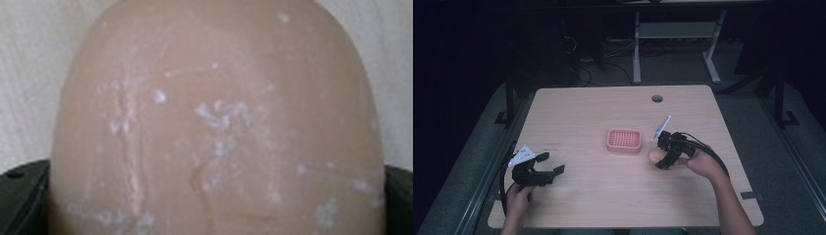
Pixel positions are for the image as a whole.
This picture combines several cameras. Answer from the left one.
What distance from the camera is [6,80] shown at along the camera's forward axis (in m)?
0.142

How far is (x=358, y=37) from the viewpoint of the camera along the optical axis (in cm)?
14.9

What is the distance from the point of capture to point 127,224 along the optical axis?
67mm

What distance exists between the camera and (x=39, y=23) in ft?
0.472

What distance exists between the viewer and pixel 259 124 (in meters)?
0.067

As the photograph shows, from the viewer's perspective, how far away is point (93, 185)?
2.74 inches

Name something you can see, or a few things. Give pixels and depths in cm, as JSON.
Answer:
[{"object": "oval peach soap bar", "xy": [215, 218], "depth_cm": 6.5}]

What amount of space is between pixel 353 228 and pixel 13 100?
10.2 cm

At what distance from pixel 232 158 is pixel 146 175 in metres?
0.011

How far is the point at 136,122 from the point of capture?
68 mm

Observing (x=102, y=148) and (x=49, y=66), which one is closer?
(x=102, y=148)

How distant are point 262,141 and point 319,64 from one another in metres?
0.015

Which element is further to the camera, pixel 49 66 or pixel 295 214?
pixel 49 66

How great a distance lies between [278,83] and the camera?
2.73 inches

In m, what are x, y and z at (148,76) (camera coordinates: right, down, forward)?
(-0.008, -0.005, 0.069)

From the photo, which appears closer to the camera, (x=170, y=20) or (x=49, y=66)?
(x=170, y=20)

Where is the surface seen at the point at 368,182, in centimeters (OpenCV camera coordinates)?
(2.3, 0.9, 7.6)
